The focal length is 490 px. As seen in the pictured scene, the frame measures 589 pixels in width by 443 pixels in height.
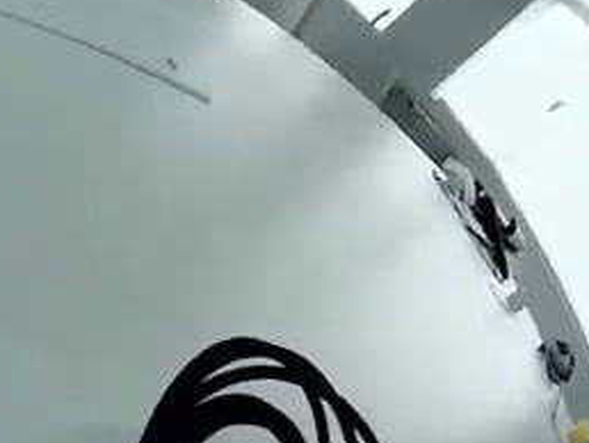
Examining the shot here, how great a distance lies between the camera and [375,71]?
1699mm

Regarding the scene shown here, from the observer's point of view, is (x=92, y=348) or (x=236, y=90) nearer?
(x=92, y=348)

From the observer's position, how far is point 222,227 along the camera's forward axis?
0.940 ft

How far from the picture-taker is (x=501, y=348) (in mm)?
769

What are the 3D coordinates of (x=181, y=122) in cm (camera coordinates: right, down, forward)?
(-7.8, -7.3, 33.9)

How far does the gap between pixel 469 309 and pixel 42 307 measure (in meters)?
0.659

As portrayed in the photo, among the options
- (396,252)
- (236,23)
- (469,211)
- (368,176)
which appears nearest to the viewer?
(396,252)

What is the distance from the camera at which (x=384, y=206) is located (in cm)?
62.7

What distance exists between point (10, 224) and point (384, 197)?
0.541 metres

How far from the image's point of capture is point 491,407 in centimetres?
53.5

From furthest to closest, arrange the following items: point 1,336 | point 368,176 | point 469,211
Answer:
1. point 469,211
2. point 368,176
3. point 1,336

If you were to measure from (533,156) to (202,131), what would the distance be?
240.3 centimetres

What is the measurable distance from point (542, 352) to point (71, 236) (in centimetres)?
149.7

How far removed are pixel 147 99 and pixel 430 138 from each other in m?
2.223

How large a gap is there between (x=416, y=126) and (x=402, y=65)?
0.809 meters

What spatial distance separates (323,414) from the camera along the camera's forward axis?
171mm

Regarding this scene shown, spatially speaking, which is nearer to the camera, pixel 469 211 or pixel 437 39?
pixel 469 211

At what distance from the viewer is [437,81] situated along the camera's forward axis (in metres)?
2.756

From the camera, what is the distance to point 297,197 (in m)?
0.409

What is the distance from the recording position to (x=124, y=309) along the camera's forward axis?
0.187 m

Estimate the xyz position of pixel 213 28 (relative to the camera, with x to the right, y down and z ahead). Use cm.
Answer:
(-8.9, -26.0, 60.6)

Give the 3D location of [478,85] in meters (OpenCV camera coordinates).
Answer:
(1.114, -0.815, 2.614)

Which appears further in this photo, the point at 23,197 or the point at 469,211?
the point at 469,211
